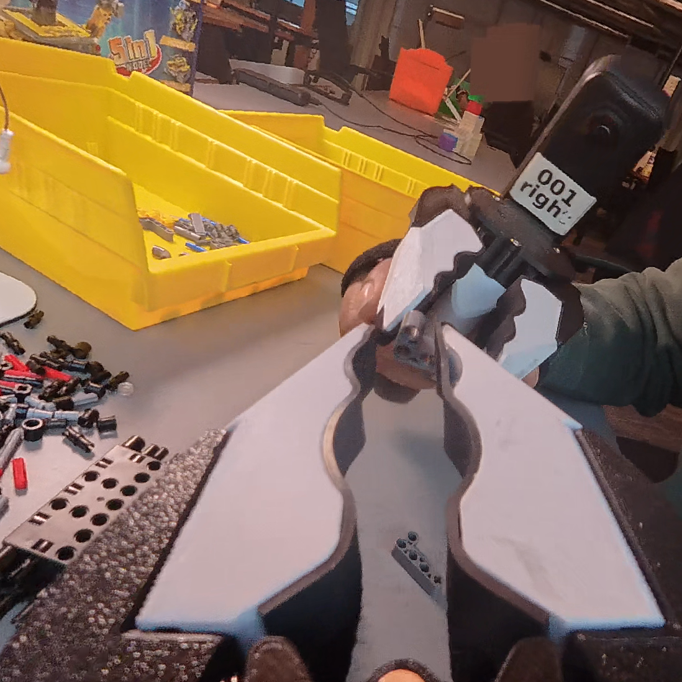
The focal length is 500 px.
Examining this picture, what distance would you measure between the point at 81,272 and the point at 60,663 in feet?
1.068

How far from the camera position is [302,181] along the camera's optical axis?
0.474 meters

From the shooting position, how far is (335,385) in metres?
0.109

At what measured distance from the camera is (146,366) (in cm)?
32.1

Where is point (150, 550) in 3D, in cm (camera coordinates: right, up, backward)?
(-2.7, -3.1, -7.5)

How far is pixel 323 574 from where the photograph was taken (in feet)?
0.221

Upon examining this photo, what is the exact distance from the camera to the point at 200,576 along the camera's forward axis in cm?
7.0

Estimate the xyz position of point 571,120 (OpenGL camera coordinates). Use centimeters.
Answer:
(11.1, 10.3, -23.2)

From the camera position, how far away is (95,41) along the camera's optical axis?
54.4cm

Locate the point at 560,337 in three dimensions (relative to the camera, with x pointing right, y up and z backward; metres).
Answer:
(0.095, 0.001, -0.203)

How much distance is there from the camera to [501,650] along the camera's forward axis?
6.5 cm

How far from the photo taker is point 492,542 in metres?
0.069

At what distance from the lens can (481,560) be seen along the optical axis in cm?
6.7
